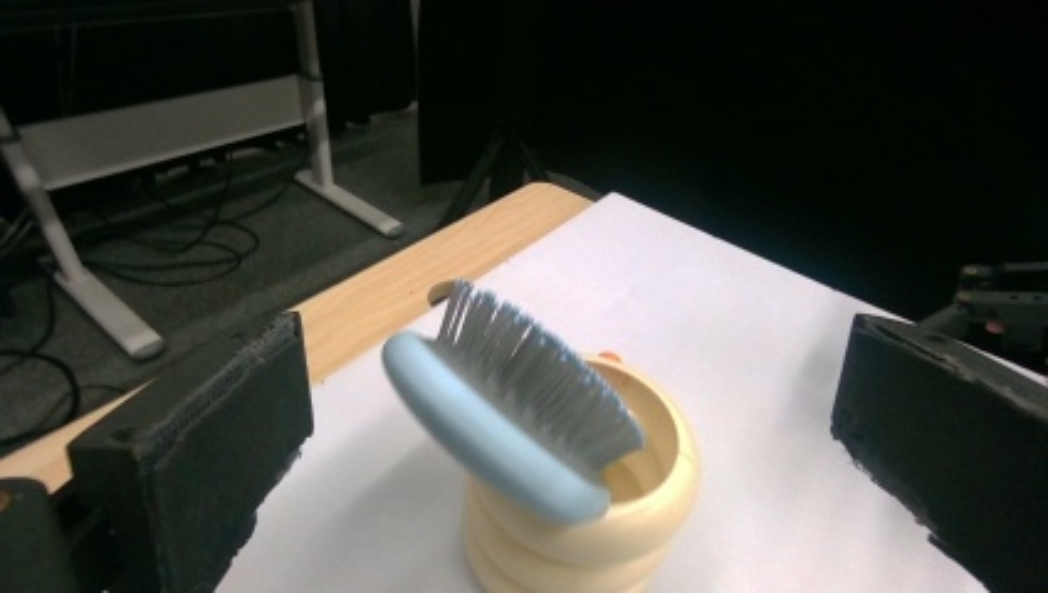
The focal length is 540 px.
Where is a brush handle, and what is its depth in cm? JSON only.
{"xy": [490, 443], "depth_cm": 11.5}
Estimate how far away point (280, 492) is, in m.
0.294
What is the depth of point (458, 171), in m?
1.680
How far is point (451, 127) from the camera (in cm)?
157.2
